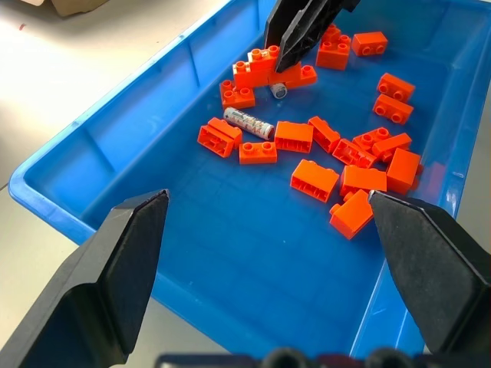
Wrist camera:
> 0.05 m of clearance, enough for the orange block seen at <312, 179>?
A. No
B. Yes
B
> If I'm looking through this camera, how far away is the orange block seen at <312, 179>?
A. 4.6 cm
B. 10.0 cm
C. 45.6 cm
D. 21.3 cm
D
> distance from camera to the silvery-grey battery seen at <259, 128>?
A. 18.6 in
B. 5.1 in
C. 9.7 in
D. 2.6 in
C
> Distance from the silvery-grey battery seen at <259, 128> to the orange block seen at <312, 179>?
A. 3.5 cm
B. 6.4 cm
B
